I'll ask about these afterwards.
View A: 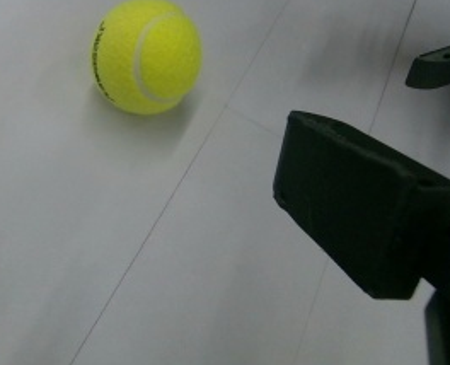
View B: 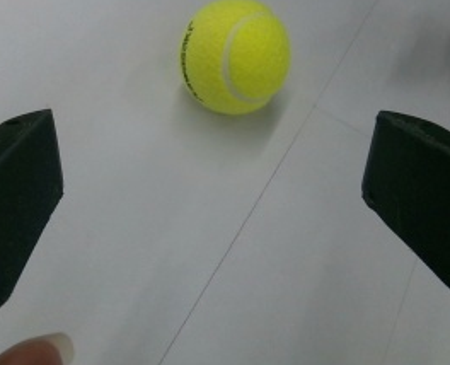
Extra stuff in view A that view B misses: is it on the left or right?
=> Right
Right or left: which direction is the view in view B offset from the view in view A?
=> Left
